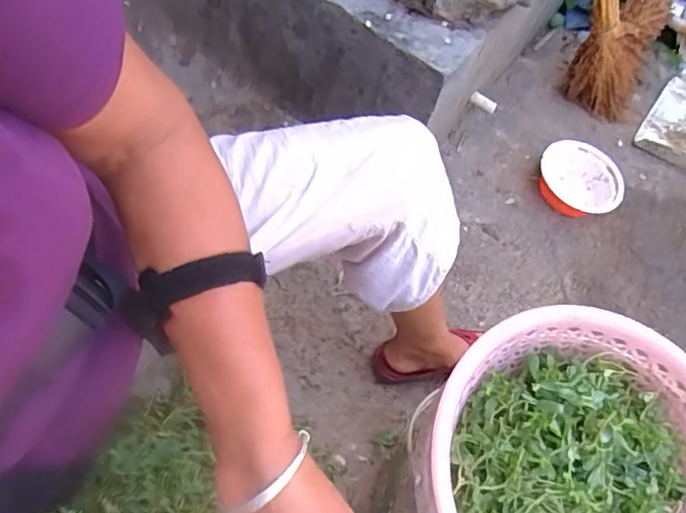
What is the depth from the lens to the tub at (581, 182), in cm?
118.0
